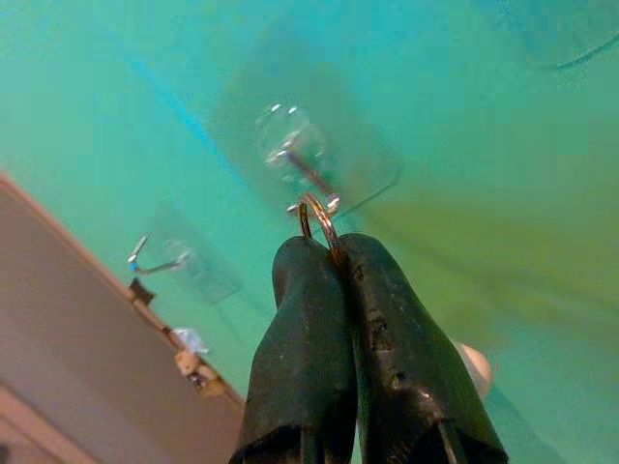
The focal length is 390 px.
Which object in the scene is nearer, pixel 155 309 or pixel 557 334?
pixel 557 334

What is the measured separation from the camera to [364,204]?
13.0cm

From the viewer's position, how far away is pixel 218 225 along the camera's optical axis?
7.09 inches

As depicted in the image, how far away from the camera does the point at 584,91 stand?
87mm

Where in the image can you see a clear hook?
(295,154)

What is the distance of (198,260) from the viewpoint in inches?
8.17

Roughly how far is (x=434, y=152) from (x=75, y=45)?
0.484ft

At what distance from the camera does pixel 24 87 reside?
0.629 ft

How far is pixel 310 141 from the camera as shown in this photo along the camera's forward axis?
126 mm

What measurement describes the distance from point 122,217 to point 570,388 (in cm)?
22.3

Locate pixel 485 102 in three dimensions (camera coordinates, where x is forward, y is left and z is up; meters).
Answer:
(0.097, -0.044, 0.031)

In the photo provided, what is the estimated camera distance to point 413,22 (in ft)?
0.31

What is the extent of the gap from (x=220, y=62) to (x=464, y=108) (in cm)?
7.7

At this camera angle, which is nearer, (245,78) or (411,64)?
(411,64)

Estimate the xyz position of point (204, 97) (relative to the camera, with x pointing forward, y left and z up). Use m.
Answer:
(0.138, 0.037, 0.047)

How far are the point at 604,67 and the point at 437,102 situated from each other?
0.115 feet

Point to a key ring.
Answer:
(319, 215)

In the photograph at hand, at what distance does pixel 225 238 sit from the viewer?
18.3 centimetres

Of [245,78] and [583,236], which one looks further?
[245,78]
